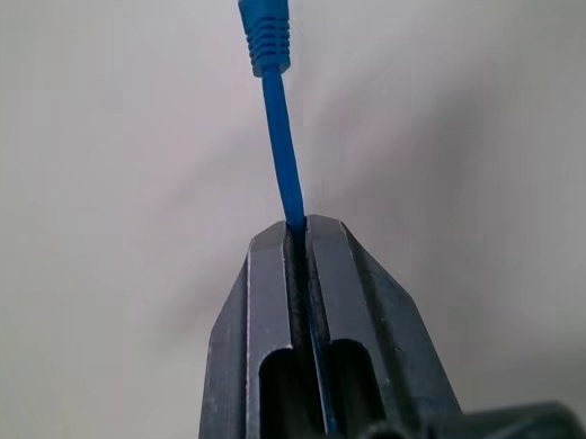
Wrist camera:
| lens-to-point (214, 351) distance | 0.067 m |
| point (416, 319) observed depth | 0.069 m |
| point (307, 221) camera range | 0.092 m |
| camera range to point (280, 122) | 0.092 m |
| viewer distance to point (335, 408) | 0.061 m |
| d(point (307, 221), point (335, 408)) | 0.040 m |
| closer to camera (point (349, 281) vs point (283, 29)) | point (349, 281) |
